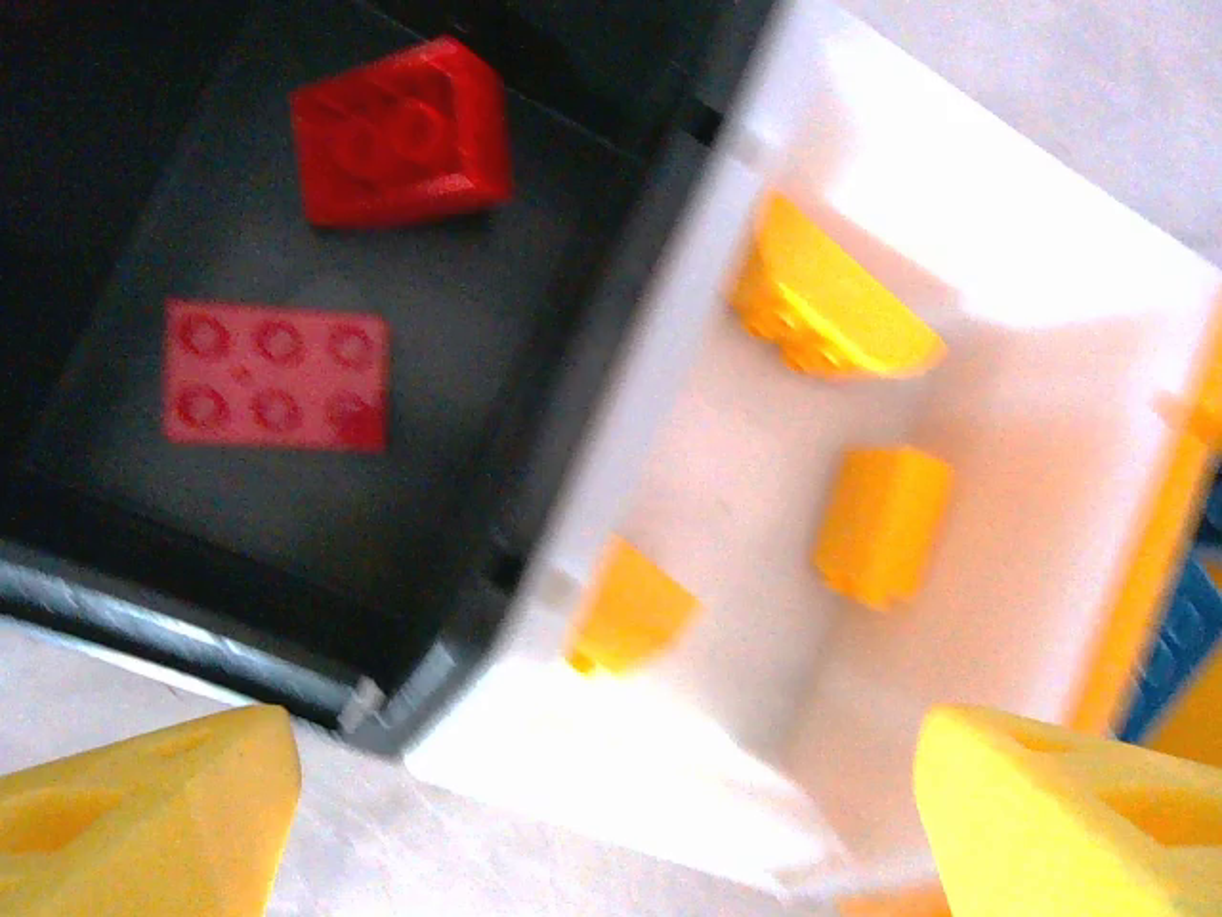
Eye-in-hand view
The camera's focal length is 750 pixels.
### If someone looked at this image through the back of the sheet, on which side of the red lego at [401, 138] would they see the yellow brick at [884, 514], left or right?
left

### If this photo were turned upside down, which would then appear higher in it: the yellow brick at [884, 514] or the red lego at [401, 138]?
the yellow brick

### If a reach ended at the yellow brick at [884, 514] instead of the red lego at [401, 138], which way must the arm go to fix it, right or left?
left

